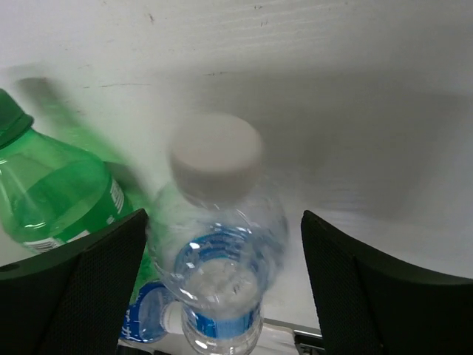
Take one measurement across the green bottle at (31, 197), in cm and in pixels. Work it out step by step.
Actual size ≈ 5.6 cm
Edges: (7, 232), (69, 145)
Size in the image = √((69 - 7)² + (232 - 145)²) = 107 px
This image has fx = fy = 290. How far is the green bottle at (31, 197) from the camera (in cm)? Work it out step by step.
Distance = focal length · actual size / size in the image = 290 · 5.6 / 107 = 15.2 cm
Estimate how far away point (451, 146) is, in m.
0.109
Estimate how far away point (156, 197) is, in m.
0.197
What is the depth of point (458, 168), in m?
0.115
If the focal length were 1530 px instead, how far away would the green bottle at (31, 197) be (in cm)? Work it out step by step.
Distance = focal length · actual size / size in the image = 1530 · 5.6 / 107 = 80.1 cm
